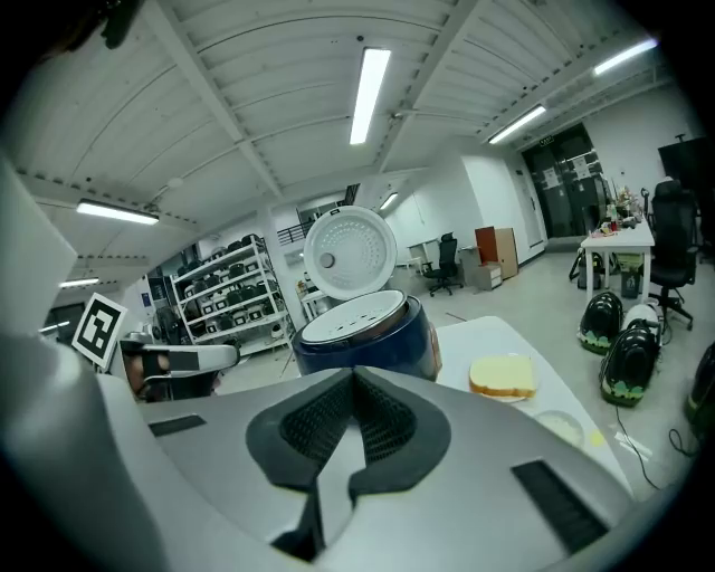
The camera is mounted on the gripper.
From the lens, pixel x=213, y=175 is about 5.7 feet away.
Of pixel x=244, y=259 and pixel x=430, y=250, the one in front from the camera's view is pixel x=244, y=259.
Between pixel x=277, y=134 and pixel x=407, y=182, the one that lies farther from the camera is pixel x=407, y=182.
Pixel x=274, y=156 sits 6.5 feet from the camera.
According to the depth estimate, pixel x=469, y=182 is 7.9 feet from the camera.
